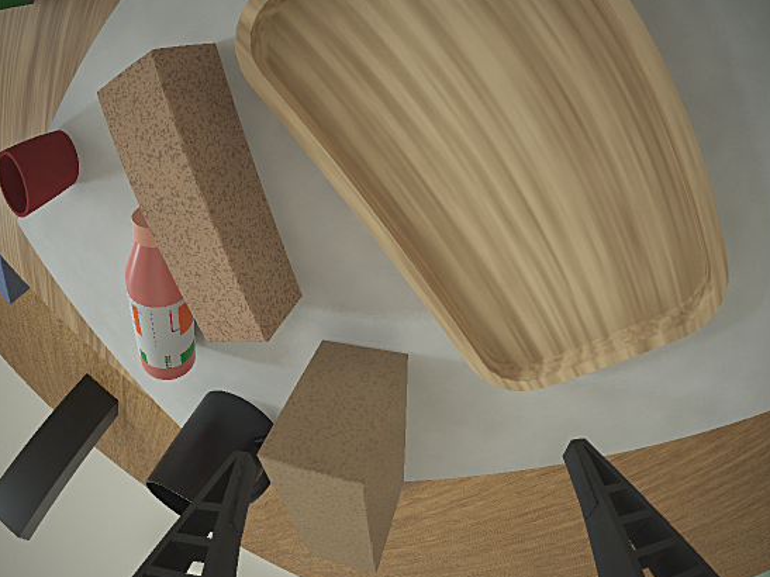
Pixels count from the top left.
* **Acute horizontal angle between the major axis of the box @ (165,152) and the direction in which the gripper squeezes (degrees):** 77
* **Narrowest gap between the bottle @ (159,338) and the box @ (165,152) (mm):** 5
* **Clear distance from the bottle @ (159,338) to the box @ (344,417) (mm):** 92
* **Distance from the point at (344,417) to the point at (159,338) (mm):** 140
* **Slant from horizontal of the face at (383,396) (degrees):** 90
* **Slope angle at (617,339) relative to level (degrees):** 89
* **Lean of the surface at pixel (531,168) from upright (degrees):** 90
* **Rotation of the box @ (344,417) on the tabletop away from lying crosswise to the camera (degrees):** 89
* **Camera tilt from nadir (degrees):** 36
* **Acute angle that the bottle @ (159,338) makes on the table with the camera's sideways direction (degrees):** 71
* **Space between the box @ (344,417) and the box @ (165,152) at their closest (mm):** 34
